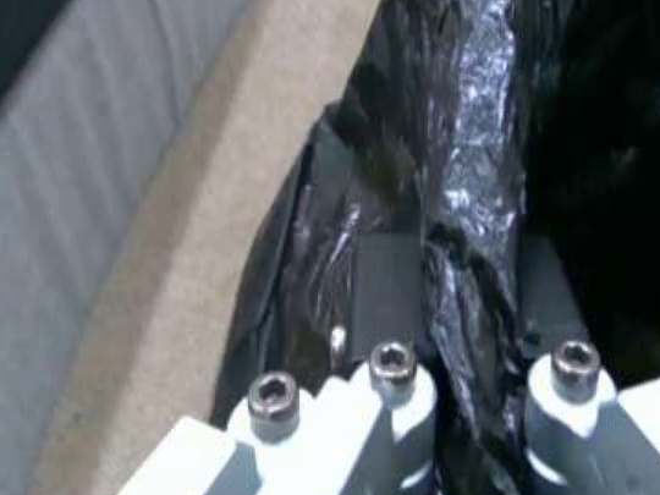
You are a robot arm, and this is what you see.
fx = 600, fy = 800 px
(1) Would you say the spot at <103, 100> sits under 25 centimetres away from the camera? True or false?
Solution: false
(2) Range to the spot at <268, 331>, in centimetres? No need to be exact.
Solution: 14
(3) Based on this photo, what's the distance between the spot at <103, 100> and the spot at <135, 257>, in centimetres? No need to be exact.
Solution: 12
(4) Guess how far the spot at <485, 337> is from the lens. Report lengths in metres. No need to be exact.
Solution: 0.10
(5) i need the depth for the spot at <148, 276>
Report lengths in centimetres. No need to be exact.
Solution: 57
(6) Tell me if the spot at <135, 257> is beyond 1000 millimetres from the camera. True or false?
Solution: false
